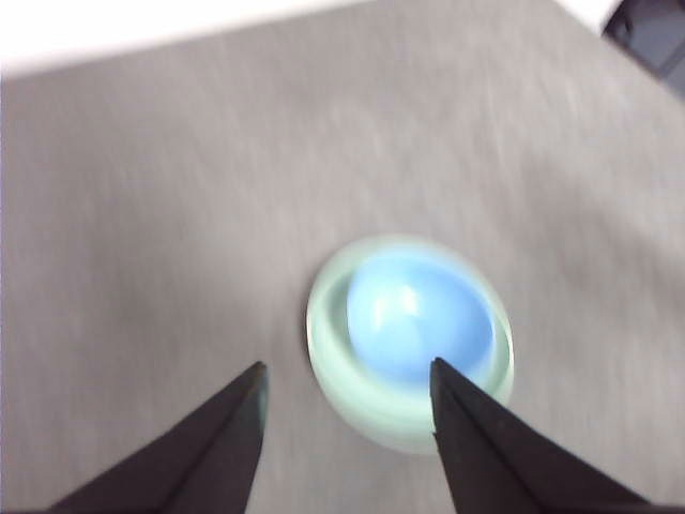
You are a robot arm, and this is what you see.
- the green plate at pixel <409, 341> lateral offset from jaws: Right 5.6 centimeters.
- the blue bowl at pixel <420, 319> horizontal side vs hand: Right.
- forward distance from the fingertips along the approach axis to the blue bowl at pixel <420, 319>: 32.7 centimeters.
- camera-to-green plate at pixel <409, 341> distance: 47.1 centimeters.
